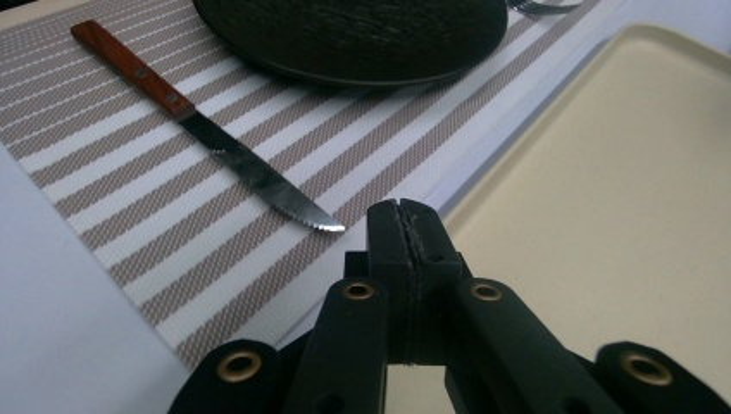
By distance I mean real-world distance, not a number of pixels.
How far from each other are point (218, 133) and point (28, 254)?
0.09 m

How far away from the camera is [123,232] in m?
0.16

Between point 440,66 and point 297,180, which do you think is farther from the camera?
point 440,66

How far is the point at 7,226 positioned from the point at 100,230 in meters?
0.04

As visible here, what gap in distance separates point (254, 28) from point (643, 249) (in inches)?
9.68

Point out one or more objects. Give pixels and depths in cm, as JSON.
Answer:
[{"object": "knife", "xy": [207, 140], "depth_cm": 18.9}]

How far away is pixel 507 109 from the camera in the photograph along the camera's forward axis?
233mm

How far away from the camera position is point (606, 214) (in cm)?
19.2

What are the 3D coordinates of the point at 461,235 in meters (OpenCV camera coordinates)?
(0.045, 0.013, 0.175)

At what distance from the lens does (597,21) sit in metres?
0.31

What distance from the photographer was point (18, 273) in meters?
0.15

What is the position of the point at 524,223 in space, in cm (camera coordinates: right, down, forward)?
(7.8, 0.8, 18.3)

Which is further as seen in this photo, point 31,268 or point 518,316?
point 31,268

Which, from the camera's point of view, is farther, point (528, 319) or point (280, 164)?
point (280, 164)

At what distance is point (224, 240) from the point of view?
6.49 inches

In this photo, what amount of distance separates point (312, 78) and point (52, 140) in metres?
0.13

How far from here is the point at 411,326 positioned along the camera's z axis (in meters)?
0.08

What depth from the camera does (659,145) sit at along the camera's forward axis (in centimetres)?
22.6
